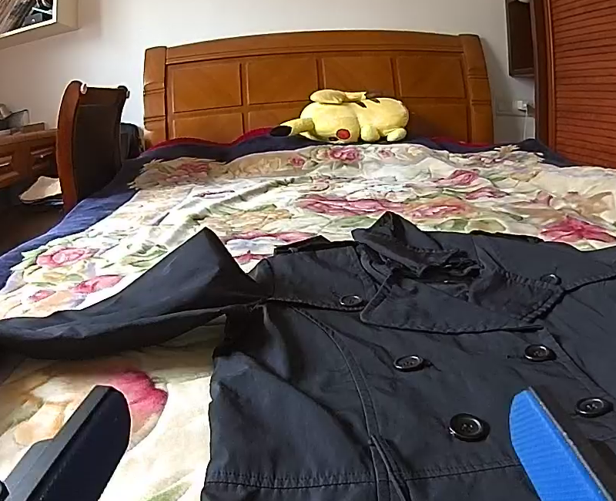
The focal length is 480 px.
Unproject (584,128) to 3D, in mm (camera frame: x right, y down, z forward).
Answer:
(937, -422, 1387)

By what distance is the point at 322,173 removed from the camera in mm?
1460

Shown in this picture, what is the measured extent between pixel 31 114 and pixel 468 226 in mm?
2034

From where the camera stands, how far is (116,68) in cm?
188.1

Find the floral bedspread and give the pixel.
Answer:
(377, 200)

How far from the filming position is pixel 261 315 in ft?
1.388

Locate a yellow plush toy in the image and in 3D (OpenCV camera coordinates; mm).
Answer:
(350, 116), at (153, -484, 1673)

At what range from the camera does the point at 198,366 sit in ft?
1.275

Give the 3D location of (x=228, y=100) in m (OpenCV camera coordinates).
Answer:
(-0.324, -0.608, 1.848)

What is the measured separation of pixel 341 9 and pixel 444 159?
2.855 feet

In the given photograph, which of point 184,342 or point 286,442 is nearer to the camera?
point 286,442

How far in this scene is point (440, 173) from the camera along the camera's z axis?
141.6 cm

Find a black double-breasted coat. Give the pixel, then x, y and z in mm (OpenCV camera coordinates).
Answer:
(431,423), at (79, 111, 284)

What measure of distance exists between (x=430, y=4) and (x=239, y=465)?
2.113 meters

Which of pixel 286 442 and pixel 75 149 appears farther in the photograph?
pixel 75 149

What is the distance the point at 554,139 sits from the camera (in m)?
1.592

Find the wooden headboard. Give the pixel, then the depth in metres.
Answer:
(316, 76), 1.854 metres

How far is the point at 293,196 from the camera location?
3.642ft

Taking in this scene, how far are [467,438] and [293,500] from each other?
0.112 meters

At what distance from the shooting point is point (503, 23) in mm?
1902

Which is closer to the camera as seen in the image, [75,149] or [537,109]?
[75,149]
